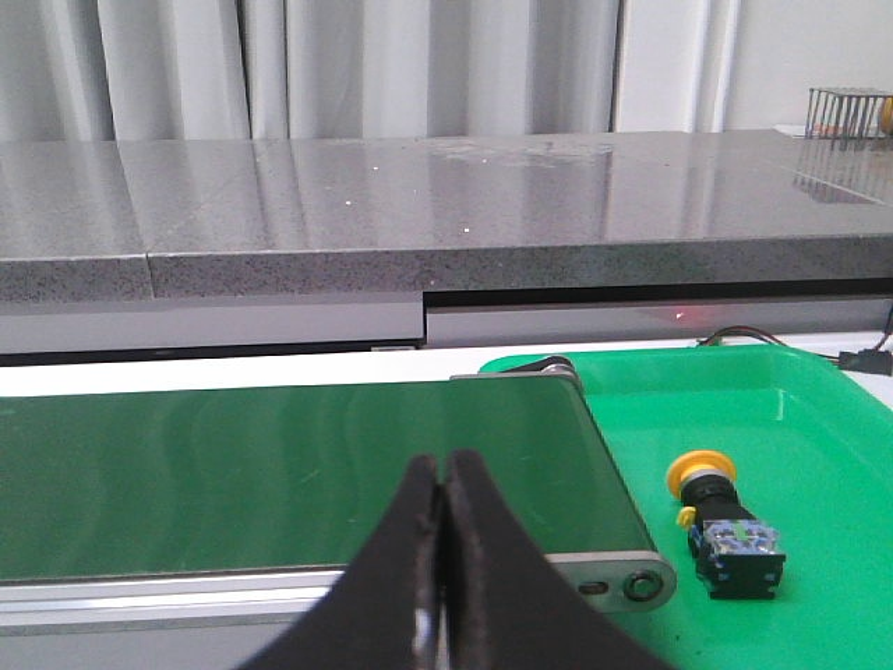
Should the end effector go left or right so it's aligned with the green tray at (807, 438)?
right
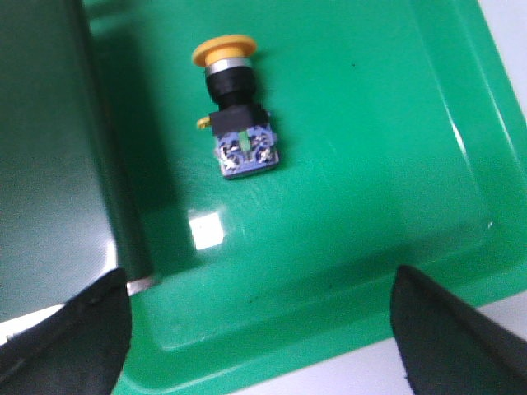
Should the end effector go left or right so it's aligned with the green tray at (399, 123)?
right
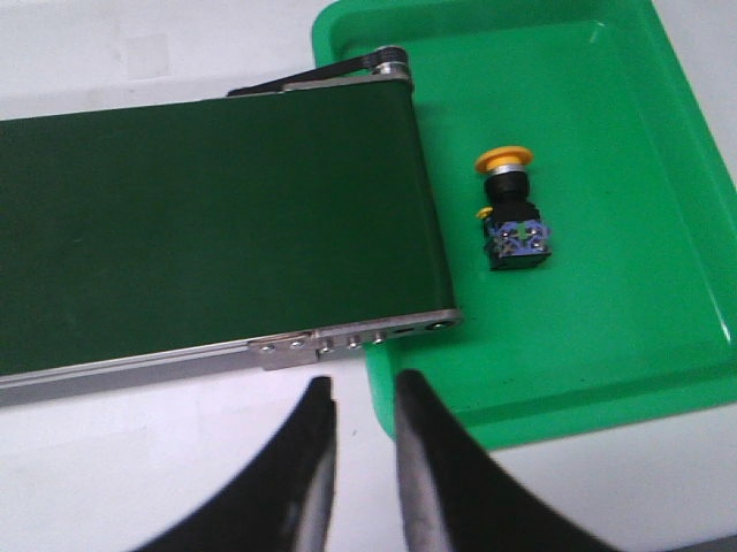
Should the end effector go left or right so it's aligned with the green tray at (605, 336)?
right
